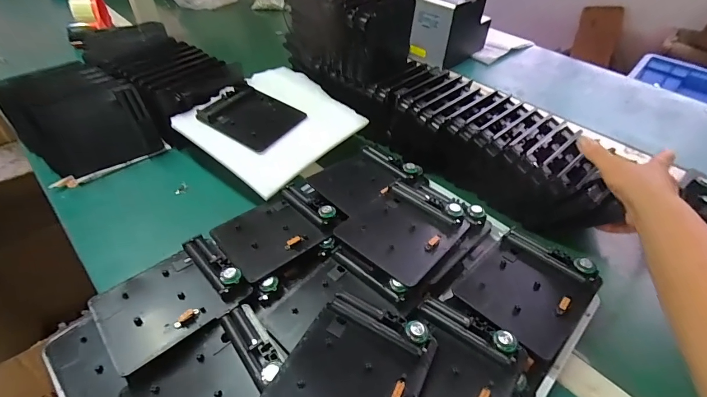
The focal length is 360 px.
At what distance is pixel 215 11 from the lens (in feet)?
3.744

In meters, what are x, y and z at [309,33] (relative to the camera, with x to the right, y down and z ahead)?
(-0.078, -0.296, 0.648)

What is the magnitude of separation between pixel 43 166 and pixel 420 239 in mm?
624

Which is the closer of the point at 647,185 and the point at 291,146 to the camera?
the point at 647,185

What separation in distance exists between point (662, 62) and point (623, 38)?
2.487 ft

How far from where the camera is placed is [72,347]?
0.363 m

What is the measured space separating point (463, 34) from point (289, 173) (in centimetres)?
57.5

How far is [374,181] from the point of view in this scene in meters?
0.509

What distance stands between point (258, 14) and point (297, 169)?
835 millimetres

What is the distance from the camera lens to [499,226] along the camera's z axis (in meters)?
0.492

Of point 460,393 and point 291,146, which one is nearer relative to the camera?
point 460,393

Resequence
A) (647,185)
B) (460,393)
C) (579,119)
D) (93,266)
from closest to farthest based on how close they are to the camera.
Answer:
(460,393) → (647,185) → (93,266) → (579,119)

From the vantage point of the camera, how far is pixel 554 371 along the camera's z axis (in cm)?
35.7

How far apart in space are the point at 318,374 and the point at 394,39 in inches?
20.67

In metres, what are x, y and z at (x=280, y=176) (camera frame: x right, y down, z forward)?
(-0.102, -0.031, 0.505)

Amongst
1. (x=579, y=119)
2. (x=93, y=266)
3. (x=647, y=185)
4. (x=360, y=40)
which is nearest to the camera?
(x=647, y=185)

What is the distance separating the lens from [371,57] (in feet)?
1.880

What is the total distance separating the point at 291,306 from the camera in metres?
0.383

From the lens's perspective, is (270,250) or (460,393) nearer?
(460,393)

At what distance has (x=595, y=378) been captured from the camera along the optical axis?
0.367m

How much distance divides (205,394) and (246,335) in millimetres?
57

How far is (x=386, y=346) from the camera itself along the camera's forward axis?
1.110 feet

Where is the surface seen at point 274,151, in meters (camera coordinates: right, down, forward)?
(-0.115, -0.069, 0.526)
